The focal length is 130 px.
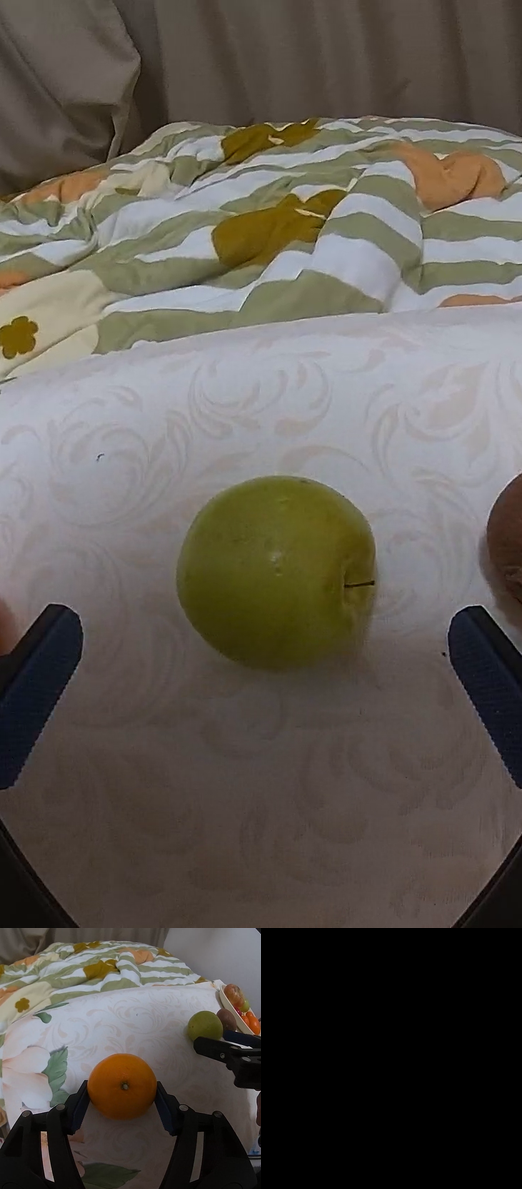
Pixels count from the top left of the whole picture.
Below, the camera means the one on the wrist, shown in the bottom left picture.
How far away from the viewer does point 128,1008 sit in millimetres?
175

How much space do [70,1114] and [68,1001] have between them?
0.577 feet

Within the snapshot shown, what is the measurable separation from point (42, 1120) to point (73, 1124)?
24 millimetres

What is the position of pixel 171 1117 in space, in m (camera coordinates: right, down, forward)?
(0.026, 0.038, 0.071)

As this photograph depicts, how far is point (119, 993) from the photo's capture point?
187 mm

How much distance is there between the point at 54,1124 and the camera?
0.182 ft

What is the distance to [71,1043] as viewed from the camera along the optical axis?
0.139 metres

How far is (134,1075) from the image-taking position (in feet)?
0.292

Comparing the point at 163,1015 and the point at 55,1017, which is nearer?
the point at 55,1017

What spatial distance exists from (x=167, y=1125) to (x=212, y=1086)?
4.83 inches

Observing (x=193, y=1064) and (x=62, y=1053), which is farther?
(x=193, y=1064)

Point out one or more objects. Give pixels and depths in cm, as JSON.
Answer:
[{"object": "orange", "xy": [122, 1086], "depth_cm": 8.4}, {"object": "white patterned cloth", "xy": [123, 1024], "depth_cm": 16.3}]

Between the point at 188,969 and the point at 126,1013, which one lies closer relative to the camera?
the point at 126,1013

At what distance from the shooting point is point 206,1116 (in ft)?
0.229

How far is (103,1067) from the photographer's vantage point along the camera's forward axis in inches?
3.59

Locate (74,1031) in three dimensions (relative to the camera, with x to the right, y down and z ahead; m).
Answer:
(-0.070, -0.033, 0.145)

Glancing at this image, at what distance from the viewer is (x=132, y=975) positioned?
404 millimetres

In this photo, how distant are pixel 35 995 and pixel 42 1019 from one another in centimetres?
38.1
